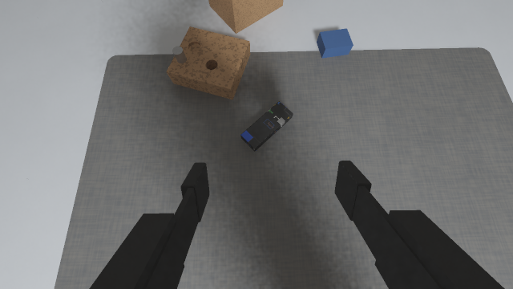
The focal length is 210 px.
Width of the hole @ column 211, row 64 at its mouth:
1.6 cm
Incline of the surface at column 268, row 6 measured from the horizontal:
90°
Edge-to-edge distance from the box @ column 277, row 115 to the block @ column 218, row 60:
5.1 cm
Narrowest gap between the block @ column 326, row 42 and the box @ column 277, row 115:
10.6 cm
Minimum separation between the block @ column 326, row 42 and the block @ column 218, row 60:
10.6 cm
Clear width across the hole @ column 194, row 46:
1.8 cm
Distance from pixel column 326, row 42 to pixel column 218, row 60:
15.9 cm
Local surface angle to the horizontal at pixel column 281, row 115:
0°
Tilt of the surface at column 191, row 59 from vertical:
89°
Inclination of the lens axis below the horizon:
72°
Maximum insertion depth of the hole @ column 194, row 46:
0.4 cm
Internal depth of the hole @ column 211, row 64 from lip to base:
1.7 cm
